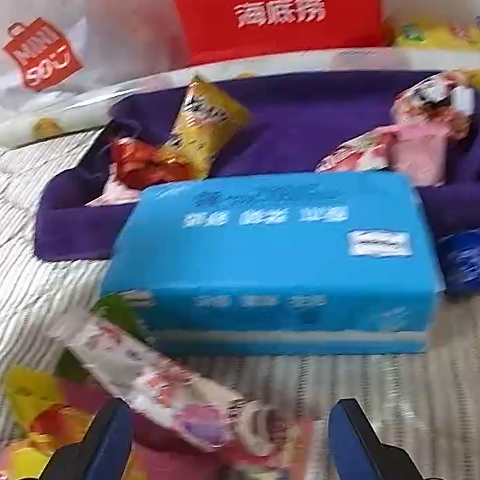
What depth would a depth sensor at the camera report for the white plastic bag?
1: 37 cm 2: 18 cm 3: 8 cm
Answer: 1
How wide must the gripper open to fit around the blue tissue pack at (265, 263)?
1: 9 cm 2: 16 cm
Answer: 1
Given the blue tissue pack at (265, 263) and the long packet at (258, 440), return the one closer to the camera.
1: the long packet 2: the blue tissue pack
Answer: 1
